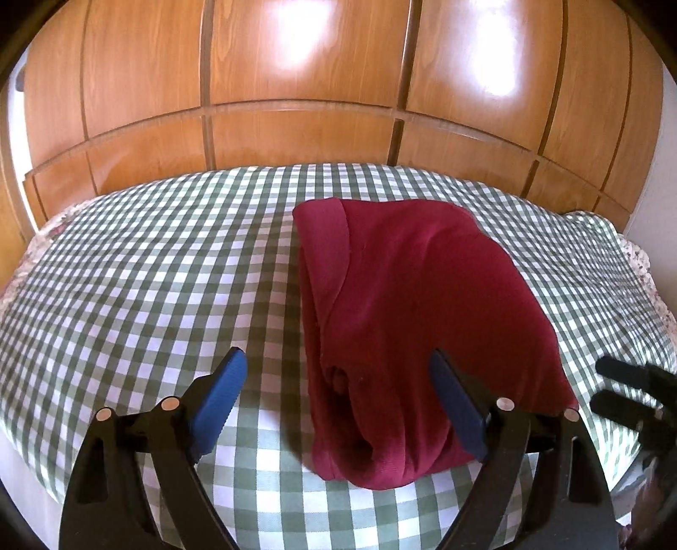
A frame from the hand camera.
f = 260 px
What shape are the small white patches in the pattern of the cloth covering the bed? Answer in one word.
Square

does pixel 545,303 exceed 0.1 metres in distance from the camera
Yes.

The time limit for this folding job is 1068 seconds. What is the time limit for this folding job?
1068 seconds

Camera distance of the green-and-white checked bedcover @ 148,275? [m] Just the number.
0.233

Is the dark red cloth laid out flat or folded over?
Folded over

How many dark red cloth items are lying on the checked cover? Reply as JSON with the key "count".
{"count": 1}

